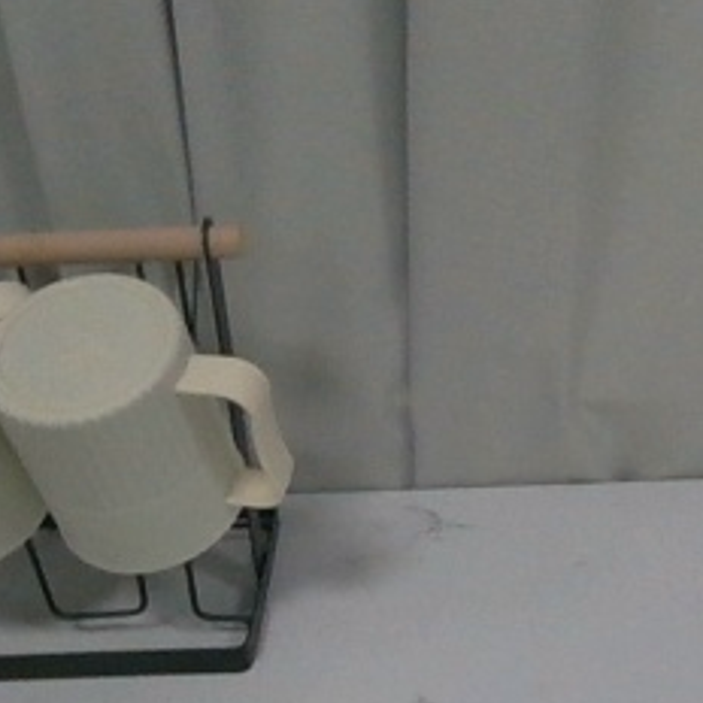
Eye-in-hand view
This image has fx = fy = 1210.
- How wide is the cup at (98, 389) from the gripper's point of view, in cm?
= 8.7
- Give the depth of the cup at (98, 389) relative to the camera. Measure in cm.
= 42.9
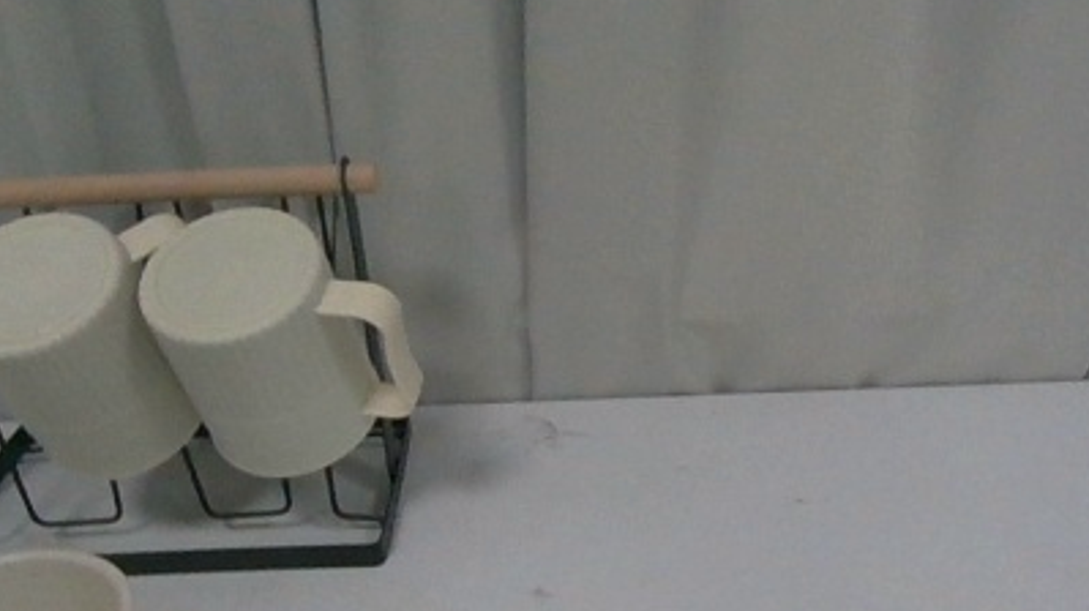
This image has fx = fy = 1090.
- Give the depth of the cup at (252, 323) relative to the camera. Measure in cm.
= 42.6
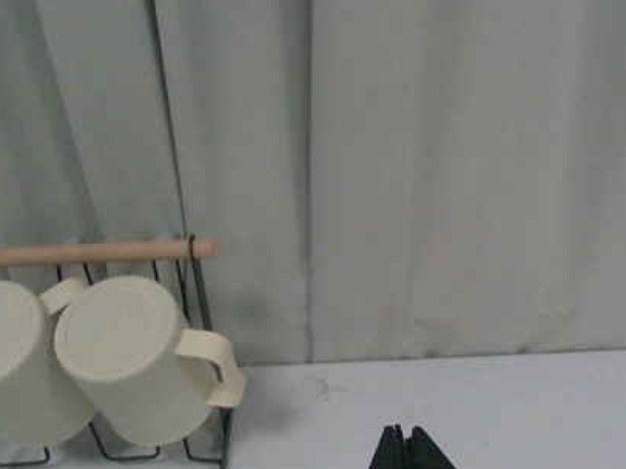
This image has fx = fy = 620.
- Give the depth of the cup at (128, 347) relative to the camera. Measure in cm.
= 35.8
